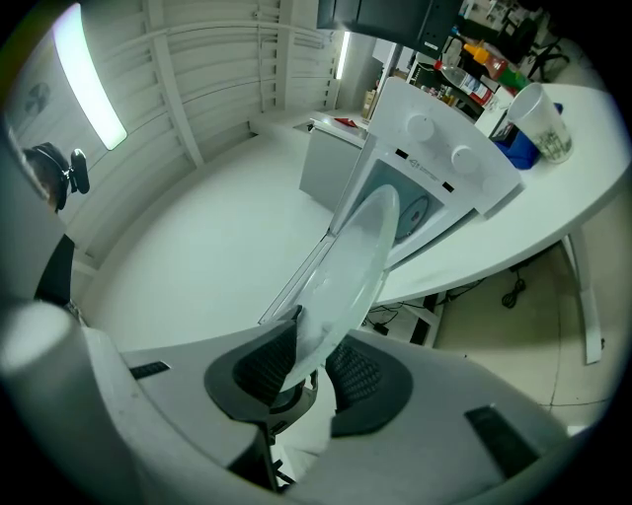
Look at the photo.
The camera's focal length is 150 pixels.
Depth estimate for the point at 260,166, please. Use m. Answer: 1.538 m.
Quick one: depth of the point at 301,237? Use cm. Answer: 115.0 cm.
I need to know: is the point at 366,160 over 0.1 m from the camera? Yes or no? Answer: Yes.
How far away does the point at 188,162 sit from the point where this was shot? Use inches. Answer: 53.9 in.
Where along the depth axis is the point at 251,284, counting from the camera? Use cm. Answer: 95.4 cm.
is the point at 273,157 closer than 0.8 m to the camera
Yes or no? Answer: No.
